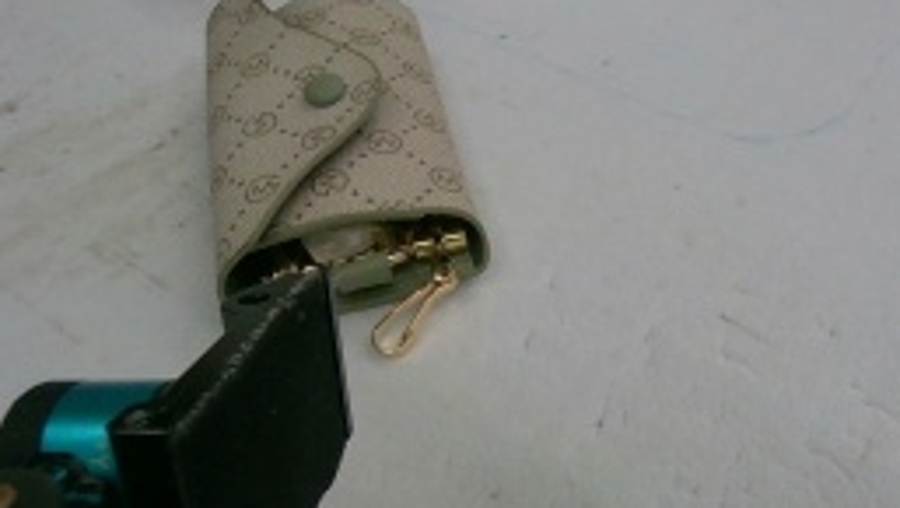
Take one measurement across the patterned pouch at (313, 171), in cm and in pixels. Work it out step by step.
Actual span: about 5.7 cm
Opposite edges: (211, 175), (456, 166)
Apparent span = sqrt((456 - 211)^2 + (175 - 166)^2) = 245 px
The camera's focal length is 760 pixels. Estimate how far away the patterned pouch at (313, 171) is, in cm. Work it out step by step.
Distance from the camera = focal length * actual span / apparent span = 760 * 5.7 / 245 = 17.7 cm
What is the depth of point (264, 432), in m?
0.09
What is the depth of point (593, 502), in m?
0.15
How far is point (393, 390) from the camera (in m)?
0.17
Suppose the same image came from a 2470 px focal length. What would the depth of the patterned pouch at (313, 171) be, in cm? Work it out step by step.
Distance from the camera = focal length * actual span / apparent span = 2470 * 5.7 / 245 = 57.5 cm
